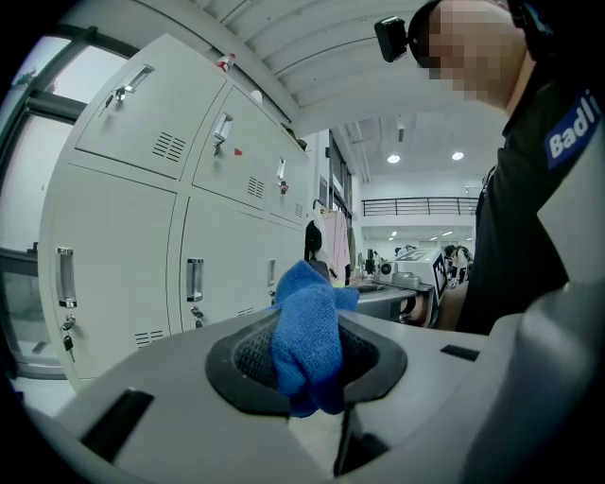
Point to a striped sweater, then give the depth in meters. not in this picture
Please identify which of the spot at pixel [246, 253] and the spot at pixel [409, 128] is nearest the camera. spot at pixel [246, 253]
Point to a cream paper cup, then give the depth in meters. cream paper cup not visible
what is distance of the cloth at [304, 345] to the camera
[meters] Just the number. 0.06
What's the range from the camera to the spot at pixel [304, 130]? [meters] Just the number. 1.42
